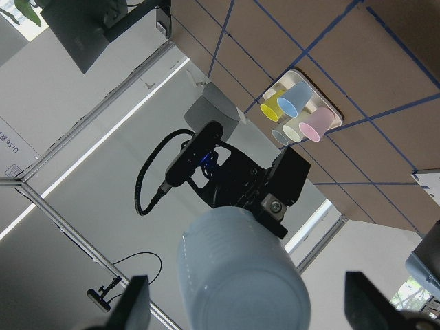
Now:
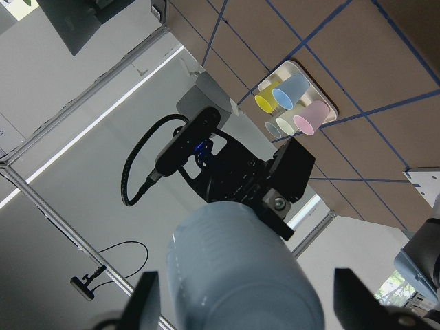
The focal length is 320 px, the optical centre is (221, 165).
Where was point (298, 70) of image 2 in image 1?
[301, 78]
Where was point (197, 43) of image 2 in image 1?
[202, 56]
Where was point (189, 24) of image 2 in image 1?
[193, 38]
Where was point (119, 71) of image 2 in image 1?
[128, 86]
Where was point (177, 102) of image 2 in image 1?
[185, 112]
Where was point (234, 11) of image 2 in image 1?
[236, 24]
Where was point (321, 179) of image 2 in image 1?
[330, 183]
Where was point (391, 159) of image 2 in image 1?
[398, 162]
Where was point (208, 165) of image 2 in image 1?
[214, 175]
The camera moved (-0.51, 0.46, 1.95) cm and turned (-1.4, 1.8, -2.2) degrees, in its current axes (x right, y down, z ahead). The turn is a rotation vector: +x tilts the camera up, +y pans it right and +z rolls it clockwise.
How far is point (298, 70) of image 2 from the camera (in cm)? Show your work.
Match in image 1: (301, 78)
Lens distortion: small
Corrected for the turn = (301, 78) rotated by (1.4, -1.8, 2.2) degrees = (294, 73)
Disparity in x = 294 − 298 = -4 px, too small to triangulate
Estimated depth ≈ 89.0 cm
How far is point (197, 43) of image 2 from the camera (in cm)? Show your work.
Match in image 1: (202, 56)
Lens distortion: small
Corrected for the turn = (202, 56) rotated by (1.4, -1.8, 2.2) degrees = (196, 46)
Disparity in y = 46 − 43 = 3 px, too small to triangulate
Estimated depth ≈ 131.3 cm
